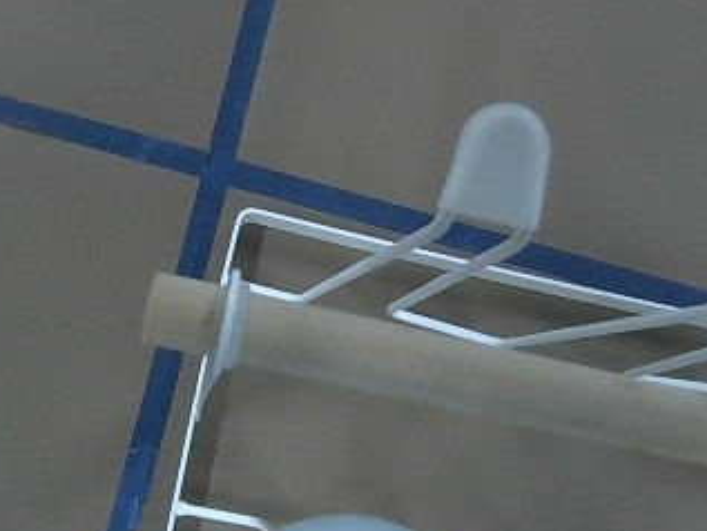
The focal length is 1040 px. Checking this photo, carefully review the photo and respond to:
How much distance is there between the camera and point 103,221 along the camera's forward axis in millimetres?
359

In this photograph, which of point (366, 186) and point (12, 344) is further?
point (366, 186)

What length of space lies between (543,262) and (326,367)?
0.679 feet

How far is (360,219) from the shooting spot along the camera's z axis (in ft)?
1.222

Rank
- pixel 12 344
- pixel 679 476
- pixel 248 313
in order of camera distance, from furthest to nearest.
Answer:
pixel 679 476, pixel 12 344, pixel 248 313

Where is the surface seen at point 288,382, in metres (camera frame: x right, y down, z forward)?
(-0.022, 0.040, 0.357)

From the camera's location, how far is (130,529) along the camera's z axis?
13.31 inches

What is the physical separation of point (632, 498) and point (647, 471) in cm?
1.1

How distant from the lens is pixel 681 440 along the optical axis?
0.640ft

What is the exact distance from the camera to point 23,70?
1.202 ft

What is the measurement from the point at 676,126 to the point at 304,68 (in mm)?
140

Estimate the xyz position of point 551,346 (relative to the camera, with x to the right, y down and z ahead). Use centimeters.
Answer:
(7.1, 2.9, 37.4)

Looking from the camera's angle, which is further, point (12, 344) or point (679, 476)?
point (679, 476)

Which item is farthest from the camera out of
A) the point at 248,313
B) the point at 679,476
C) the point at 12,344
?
the point at 679,476

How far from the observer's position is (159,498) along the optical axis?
342 mm

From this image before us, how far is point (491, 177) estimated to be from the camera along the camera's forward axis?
217 mm

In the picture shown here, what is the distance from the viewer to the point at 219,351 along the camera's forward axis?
18.2 cm

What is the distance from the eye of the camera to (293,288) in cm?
36.3

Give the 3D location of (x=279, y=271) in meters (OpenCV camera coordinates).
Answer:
(-0.026, 0.002, 0.364)

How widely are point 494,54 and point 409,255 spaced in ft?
0.273

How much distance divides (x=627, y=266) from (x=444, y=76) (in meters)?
0.096

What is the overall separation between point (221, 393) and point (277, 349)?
17.3 centimetres
